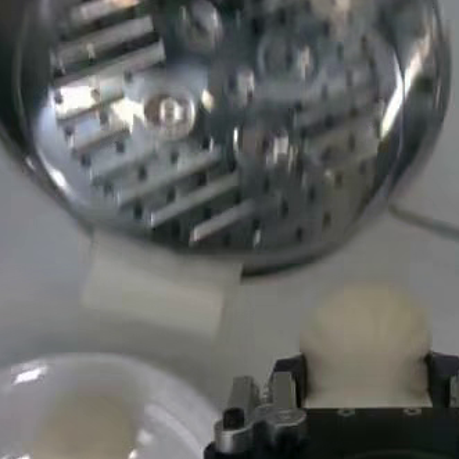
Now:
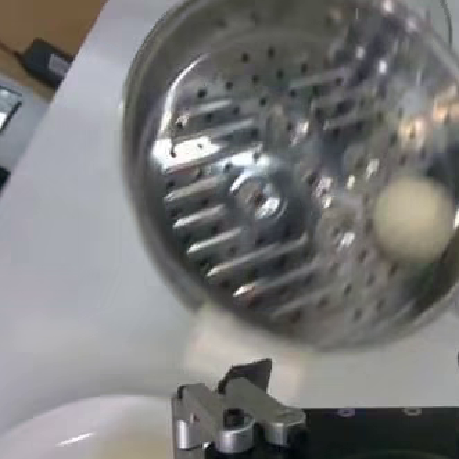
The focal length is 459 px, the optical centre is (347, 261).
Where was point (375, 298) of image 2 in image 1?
[319, 213]
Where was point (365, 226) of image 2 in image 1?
[300, 131]
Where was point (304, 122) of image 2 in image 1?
[214, 16]
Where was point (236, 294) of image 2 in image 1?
[151, 221]
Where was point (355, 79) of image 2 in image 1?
out of view
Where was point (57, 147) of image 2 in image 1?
out of view
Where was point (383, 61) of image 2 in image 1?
out of view
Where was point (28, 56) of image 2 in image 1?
out of view
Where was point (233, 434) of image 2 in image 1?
on the gripper
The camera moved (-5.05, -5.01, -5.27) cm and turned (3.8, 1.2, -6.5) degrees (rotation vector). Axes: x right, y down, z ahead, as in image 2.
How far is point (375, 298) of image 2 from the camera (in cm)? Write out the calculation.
Same point in image 1: (319, 213)
Lens distortion: small
Without the rotation = (319, 213) rotated by (-3.8, -1.2, 6.5) degrees = (313, 240)
Shift in x = 313 - 375 = -62 px
Pixels from centre = 313 - 347 = -34 px
Depth = (focal length * move right - pixels from centre * move ahead) / shift = (459 * (-5.05) - (-34) * (-5.27)) / (-62) = (-2317.95 - 179.18) / (-62) = -2497.13 / (-62) = 40.3 cm
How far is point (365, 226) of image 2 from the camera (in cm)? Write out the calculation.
Same point in image 1: (300, 131)
Lens distortion: small
Without the rotation = (300, 131) rotated by (-3.8, -1.2, 6.5) degrees = (304, 158)
Shift in y = 158 - 226 = -68 px
Pixels from centre = 158 - 261 = -103 px
Depth = (focal length * move down - pixels from centre * move ahead) / shift = (459 * (-5.01) - (-103) * (-5.27)) / (-68) = (-2299.59 - 542.81) / (-68) = -2842.4 / (-68) = 41.8 cm
